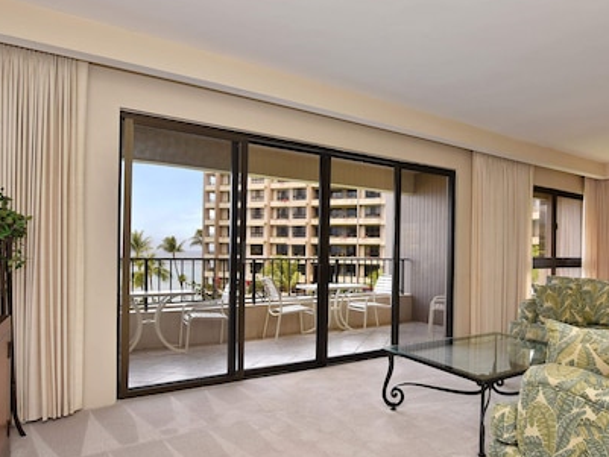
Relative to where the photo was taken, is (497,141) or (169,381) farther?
(497,141)

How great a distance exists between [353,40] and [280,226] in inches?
83.0

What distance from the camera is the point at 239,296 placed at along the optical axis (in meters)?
3.99

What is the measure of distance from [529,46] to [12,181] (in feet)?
11.2

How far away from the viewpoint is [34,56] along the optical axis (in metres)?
3.25

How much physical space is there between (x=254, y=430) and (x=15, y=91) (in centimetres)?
254

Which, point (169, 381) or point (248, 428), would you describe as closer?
point (248, 428)

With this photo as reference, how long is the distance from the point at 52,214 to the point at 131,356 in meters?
1.18

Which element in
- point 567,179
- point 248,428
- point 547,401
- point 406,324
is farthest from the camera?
point 567,179

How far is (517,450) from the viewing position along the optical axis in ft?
5.73

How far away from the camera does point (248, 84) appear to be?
372cm

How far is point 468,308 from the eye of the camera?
5400 millimetres

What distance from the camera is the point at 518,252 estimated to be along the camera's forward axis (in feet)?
19.1

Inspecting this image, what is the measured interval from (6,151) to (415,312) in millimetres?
4083

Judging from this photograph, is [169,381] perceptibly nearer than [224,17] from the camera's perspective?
No

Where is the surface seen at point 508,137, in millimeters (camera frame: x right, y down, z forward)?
(2467, -1100, 5470)

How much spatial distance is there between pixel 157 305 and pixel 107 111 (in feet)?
5.03

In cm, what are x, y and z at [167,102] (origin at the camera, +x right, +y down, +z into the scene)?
(-98, -92, 369)

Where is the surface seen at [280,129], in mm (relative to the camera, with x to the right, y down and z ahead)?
(-184, -838, 4153)

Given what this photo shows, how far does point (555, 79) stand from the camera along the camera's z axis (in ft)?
11.9

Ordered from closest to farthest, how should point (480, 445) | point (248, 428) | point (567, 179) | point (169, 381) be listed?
point (480, 445) < point (248, 428) < point (169, 381) < point (567, 179)

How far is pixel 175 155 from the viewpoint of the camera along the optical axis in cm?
387

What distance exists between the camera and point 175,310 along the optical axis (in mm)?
4143
